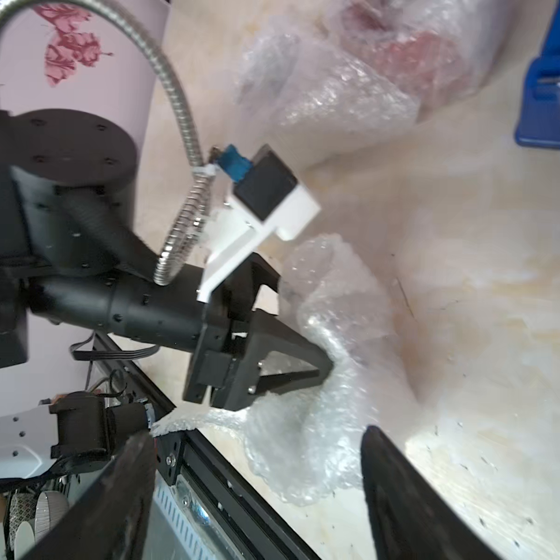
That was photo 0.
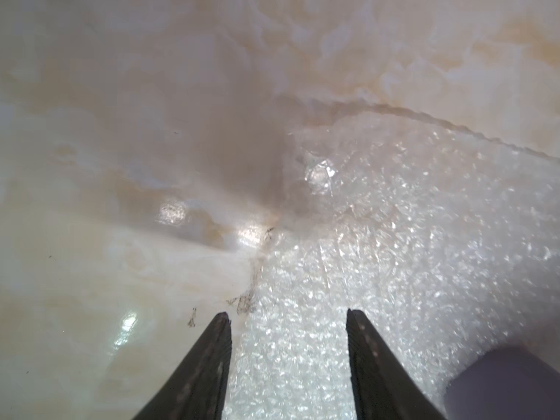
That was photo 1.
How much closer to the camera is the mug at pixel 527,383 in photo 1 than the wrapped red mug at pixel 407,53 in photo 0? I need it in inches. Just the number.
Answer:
1.8
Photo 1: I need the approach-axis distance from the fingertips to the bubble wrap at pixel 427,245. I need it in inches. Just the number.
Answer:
1.8
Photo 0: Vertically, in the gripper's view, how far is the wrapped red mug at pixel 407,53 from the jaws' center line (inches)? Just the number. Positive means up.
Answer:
4.5
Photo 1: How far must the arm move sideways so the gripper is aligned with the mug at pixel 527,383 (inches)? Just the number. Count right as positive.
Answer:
5.7
